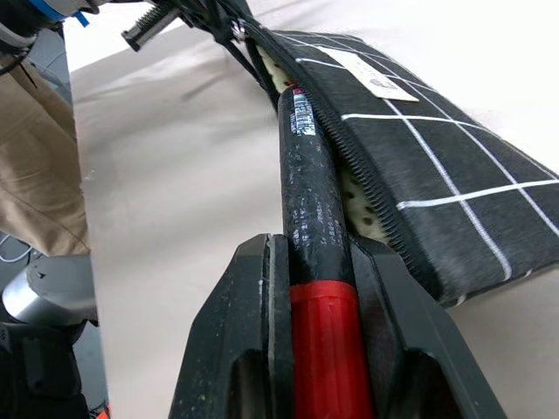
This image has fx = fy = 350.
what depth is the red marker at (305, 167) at approximately 10.3 centimeters
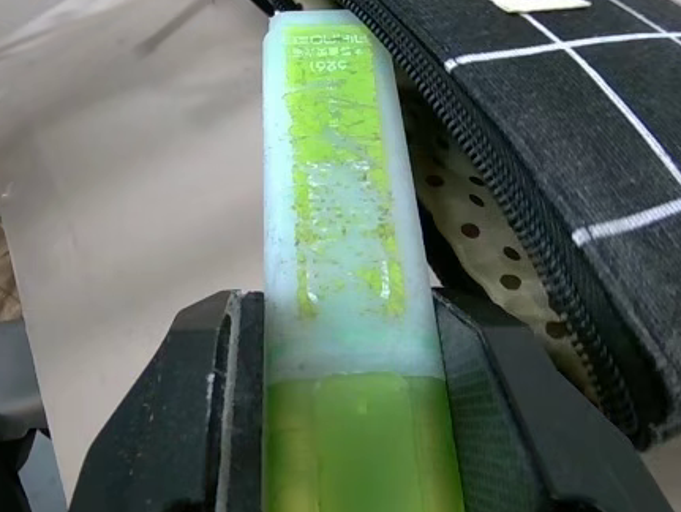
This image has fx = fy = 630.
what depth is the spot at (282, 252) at approximately 9.3 centimeters
